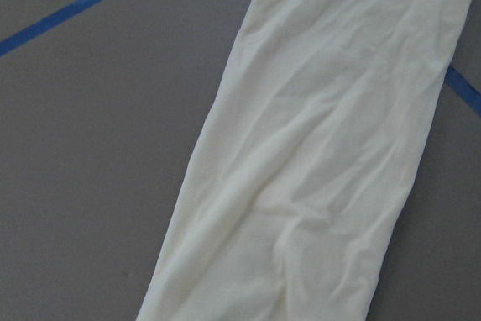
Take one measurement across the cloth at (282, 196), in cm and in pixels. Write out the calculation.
Physical span ≈ 10.3 cm
Endpoints: (189, 165), (390, 233)
Apparent span = √((390 - 189)² + (233 - 165)²) = 212 px
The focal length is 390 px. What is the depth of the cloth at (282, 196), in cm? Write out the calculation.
Depth = focal length × physical span / apparent span = 390 × 10.3 / 212 = 18.9 cm
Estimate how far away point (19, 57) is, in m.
0.225
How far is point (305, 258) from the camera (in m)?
0.180
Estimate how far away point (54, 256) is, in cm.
19.5
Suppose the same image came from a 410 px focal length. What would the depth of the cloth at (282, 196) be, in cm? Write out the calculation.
Depth = focal length × physical span / apparent span = 410 × 10.3 / 212 = 19.9 cm
